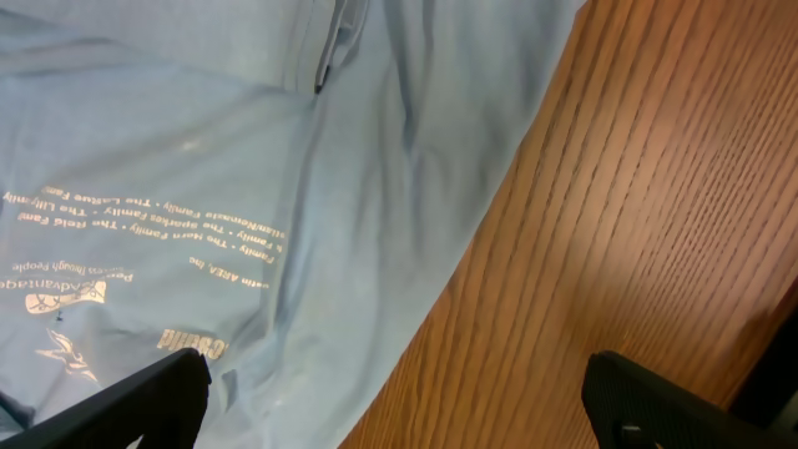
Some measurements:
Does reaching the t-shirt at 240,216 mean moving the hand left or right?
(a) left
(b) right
(a) left
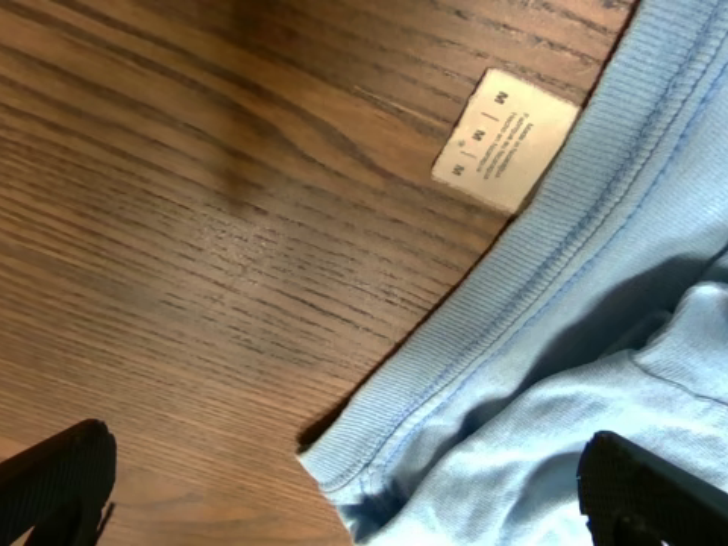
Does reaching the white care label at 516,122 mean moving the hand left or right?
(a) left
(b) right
(b) right
